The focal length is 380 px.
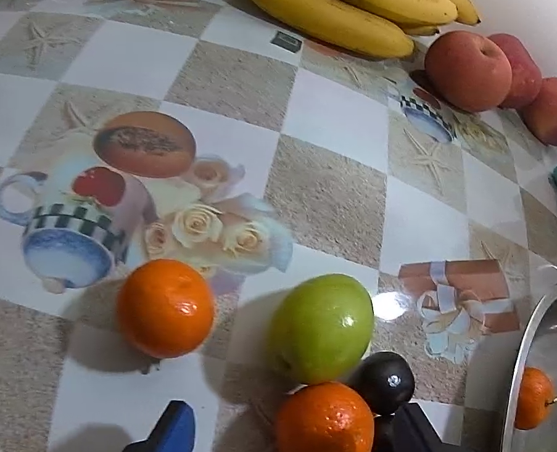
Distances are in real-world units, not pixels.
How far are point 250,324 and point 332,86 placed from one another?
165 mm

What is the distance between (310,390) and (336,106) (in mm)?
172

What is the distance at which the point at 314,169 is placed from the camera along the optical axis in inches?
8.02

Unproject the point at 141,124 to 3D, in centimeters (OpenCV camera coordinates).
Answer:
(-7.1, -5.5, 18.6)

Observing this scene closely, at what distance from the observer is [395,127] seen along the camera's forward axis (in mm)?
243

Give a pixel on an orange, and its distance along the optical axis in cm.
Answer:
[325,430], 11.7 cm

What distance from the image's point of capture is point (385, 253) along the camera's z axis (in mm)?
197

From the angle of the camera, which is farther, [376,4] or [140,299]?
[376,4]

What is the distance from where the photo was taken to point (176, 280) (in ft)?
0.42

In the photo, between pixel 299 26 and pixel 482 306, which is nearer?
pixel 482 306

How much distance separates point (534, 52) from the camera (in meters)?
0.34

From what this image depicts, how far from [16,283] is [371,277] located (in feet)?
0.56

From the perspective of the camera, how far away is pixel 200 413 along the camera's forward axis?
0.14m

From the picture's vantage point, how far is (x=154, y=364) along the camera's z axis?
0.14 metres

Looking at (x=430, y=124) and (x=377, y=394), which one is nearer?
(x=377, y=394)

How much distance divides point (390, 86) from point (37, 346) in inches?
10.81

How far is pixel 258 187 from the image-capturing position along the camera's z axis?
7.50 inches

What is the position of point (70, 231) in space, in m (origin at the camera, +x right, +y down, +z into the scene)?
(-0.092, -0.002, 0.152)
